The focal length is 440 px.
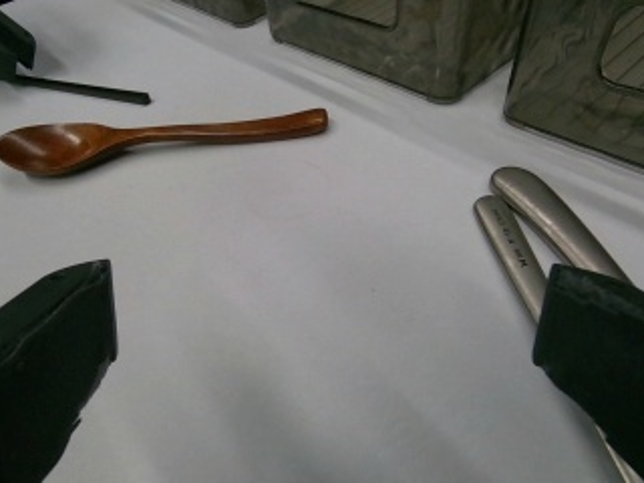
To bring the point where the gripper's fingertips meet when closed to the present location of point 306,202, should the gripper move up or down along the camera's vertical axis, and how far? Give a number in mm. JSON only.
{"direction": "up", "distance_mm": 24}

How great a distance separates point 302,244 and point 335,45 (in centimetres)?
14.4

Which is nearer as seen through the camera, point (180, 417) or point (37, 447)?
point (37, 447)

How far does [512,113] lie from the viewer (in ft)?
0.695

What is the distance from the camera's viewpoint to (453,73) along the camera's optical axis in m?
0.219

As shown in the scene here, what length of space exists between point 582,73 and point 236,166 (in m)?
0.152

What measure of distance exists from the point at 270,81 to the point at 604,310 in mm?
233

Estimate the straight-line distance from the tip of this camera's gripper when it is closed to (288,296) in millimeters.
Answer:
53

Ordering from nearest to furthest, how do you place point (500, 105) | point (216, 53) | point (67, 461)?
1. point (67, 461)
2. point (500, 105)
3. point (216, 53)

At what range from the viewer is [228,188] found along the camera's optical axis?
0.207 meters

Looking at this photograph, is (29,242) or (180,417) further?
(29,242)

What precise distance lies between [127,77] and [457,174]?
23.5 cm

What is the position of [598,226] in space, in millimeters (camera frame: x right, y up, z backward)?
(101, 6, -171)

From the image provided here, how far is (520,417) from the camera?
0.425 feet

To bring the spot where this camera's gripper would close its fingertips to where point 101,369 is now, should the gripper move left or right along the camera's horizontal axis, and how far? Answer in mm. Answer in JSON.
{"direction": "left", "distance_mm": 37}

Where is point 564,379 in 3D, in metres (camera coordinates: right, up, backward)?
(0.046, -0.026, -0.087)

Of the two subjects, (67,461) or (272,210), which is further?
(272,210)

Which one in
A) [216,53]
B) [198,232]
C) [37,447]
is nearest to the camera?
[37,447]

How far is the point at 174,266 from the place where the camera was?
178mm

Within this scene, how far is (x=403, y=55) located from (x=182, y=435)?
20.2 centimetres

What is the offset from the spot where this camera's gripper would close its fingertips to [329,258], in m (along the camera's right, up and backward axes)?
(0.005, 0.000, -0.061)

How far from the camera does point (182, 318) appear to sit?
161mm

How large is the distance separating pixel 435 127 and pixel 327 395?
14.2 cm

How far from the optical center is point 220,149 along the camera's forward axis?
227 mm

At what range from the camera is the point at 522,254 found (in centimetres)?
16.2

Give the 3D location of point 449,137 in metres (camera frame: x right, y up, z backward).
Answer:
(0.060, 0.049, -0.213)

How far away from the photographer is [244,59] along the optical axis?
0.291m
